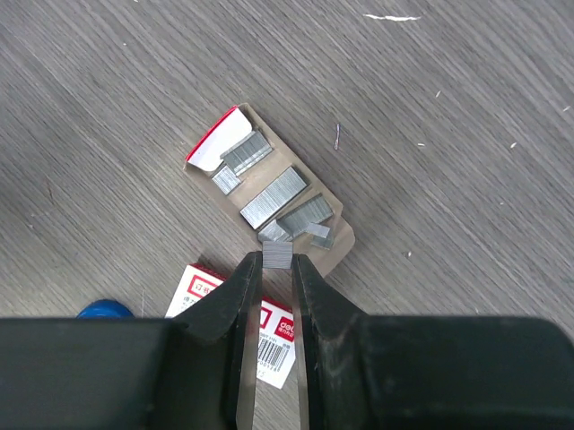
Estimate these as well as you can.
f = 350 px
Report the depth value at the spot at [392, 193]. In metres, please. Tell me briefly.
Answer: The depth of the spot at [392, 193] is 0.174 metres.
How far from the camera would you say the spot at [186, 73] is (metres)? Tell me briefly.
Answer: The spot at [186, 73] sits 0.177 metres from the camera.
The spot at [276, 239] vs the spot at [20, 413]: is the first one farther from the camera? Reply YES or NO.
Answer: YES
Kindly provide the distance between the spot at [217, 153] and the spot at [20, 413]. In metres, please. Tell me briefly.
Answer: The 3D distance between the spot at [217, 153] and the spot at [20, 413] comes to 0.152 metres.
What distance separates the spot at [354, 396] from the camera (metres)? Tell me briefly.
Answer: The camera is separated from the spot at [354, 396] by 0.041 metres.
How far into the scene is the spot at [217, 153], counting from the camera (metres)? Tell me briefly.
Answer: In camera coordinates, the spot at [217, 153] has a depth of 0.173 metres.
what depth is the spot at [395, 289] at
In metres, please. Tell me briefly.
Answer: The spot at [395, 289] appears at a camera distance of 0.180 metres.
